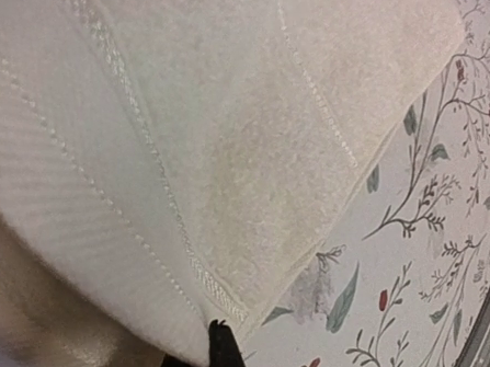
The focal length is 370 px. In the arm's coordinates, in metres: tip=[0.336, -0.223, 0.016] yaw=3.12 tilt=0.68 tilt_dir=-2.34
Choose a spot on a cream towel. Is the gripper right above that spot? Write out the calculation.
Cream towel: at (172, 121)
Going straight down, the gripper lands at: (178, 320)
Gap right in the picture: about -0.007 m
Gap up in the picture: about 0.060 m
Picture right, in the arm's axes = (cos(yaw), sin(yaw)) = (cos(3.12), sin(3.12)) = (-1.000, 0.022)
Picture up, in the arm's axes = (-sin(yaw), cos(yaw)) = (-0.022, -1.000)
Move = gap right * picture right + gap up * picture up = -0.007 * (-1.000, 0.022) + 0.060 * (-0.022, -1.000) = (0.006, -0.060) m
Goal = tip + move = (0.336, -0.223) + (0.006, -0.060) = (0.342, -0.283) m
Length of the move = sqrt(0.006^2 + (-0.060)^2) = 0.060 m
Lined up (within 0.02 m)? 0.060 >= 0.02, so no
